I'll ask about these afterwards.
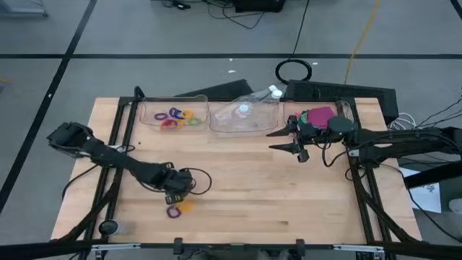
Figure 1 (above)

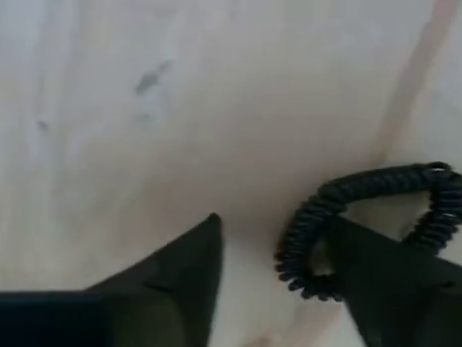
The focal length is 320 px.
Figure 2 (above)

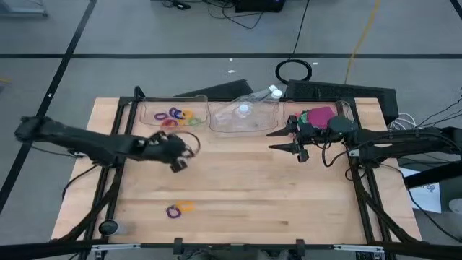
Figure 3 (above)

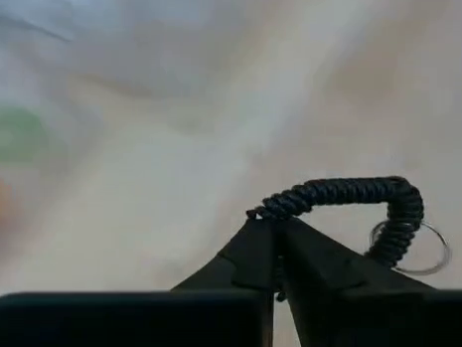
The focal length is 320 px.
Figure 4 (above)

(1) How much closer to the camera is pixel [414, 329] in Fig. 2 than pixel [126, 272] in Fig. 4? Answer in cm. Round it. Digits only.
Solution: 17
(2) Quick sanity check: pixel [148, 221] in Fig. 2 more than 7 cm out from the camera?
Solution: yep
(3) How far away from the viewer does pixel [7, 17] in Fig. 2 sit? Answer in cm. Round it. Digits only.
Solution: 10
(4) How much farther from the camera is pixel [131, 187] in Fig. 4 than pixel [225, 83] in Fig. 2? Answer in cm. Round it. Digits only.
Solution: 15
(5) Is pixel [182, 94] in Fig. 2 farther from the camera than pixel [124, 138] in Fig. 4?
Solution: nope
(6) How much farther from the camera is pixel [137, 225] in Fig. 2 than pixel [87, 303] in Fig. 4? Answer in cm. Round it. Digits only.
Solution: 7
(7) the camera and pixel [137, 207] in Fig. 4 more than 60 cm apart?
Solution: nope
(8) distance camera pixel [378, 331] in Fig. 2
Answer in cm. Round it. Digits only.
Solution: 7
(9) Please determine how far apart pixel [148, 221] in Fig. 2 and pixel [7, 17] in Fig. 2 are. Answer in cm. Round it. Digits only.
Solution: 8
